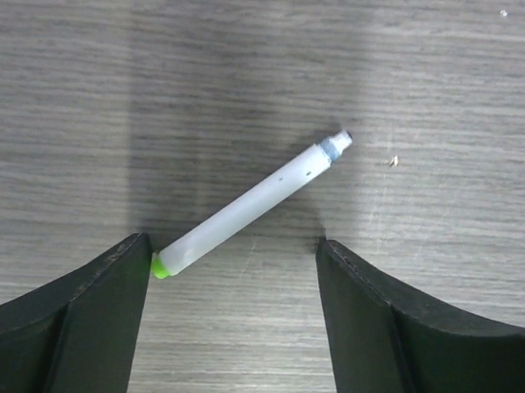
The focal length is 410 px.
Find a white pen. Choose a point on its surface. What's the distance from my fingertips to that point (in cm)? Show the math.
Where the fingertips would meet: at (231, 247), depth ≈ 14.9 cm
White pen: at (312, 162), depth ≈ 13.3 cm
Ahead = object depth − fingertip depth = 13.3 − 14.9 = -1.6 cm
Right of the fingertips ≈ 2.7 cm
Down from the fingertips ≈ -2.9 cm
Distance = √(ahead² + right² + down²) = √((-1.6)² + 2.7² + (-2.9)²) = 4.3 cm
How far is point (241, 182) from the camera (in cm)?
14.1
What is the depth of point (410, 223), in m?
0.15
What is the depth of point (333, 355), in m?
0.12
